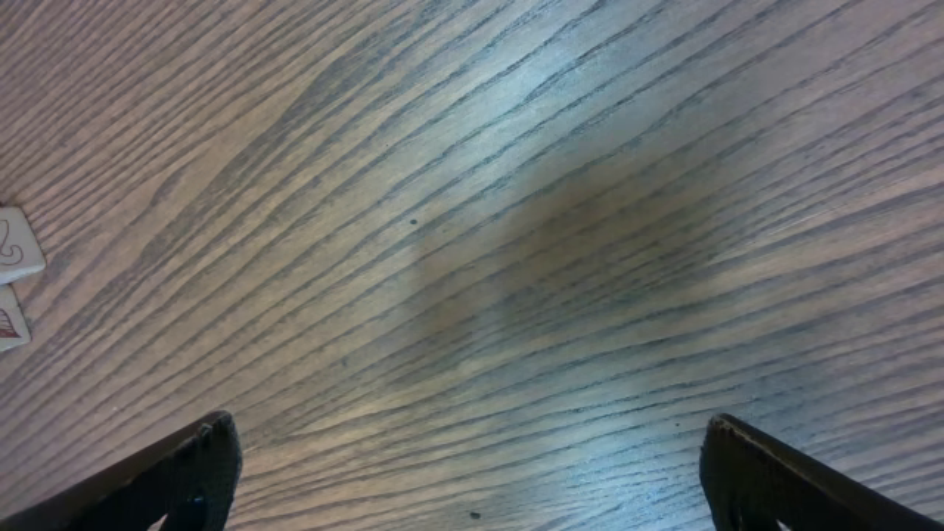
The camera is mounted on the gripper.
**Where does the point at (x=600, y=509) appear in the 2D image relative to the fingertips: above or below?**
Below.

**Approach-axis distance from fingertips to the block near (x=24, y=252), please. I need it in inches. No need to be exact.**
5in.

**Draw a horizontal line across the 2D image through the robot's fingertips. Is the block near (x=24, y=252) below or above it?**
Above.

